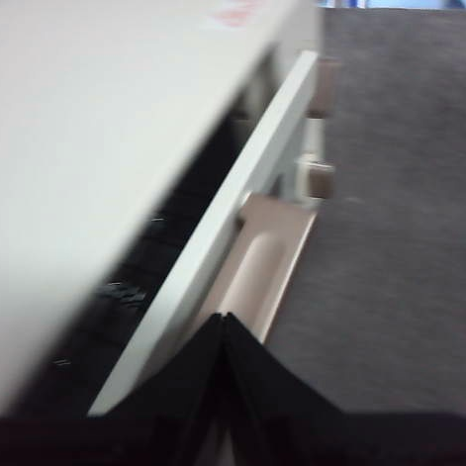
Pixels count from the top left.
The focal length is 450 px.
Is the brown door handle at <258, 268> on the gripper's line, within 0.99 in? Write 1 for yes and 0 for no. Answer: 1
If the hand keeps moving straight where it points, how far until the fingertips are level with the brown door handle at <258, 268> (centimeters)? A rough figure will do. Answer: Estimated 3 cm.
